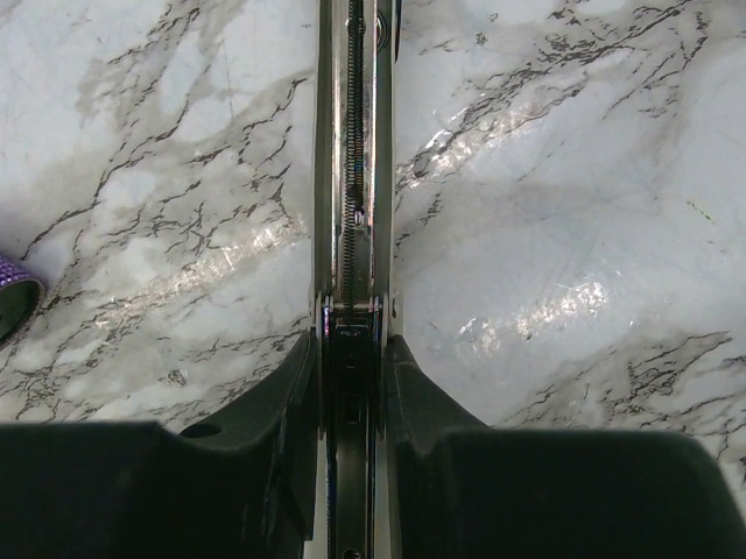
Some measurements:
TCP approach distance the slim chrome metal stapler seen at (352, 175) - 2 cm
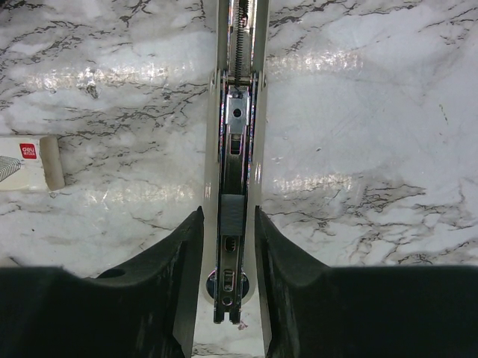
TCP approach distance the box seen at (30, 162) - 3 cm
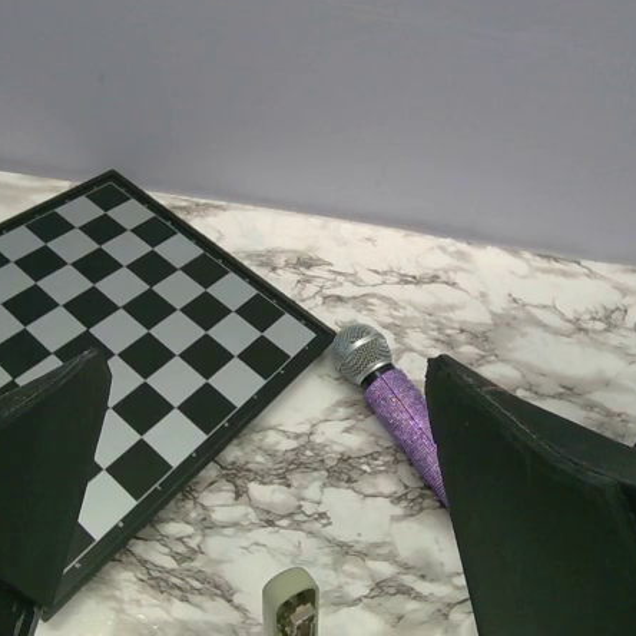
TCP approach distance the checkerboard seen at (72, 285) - 25 cm
